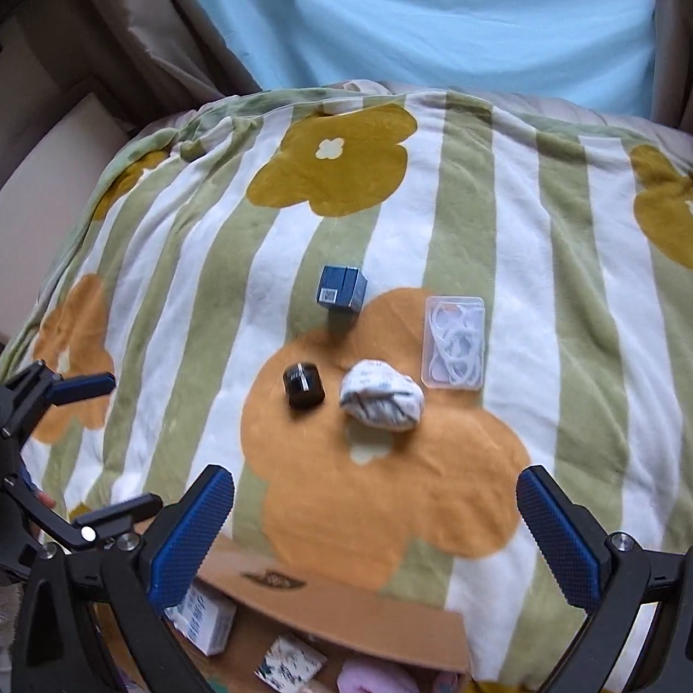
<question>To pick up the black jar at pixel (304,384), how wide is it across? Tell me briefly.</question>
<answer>0.036 m</answer>
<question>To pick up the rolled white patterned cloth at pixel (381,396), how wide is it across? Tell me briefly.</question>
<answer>0.050 m</answer>
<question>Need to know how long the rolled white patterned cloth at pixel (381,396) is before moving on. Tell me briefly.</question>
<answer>Around 0.071 m, longest side.</answer>
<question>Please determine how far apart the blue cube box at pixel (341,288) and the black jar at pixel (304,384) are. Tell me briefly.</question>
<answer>Close to 0.095 m.</answer>
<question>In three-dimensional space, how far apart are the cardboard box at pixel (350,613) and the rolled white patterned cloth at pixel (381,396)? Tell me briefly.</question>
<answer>Around 0.166 m, point to point.</answer>
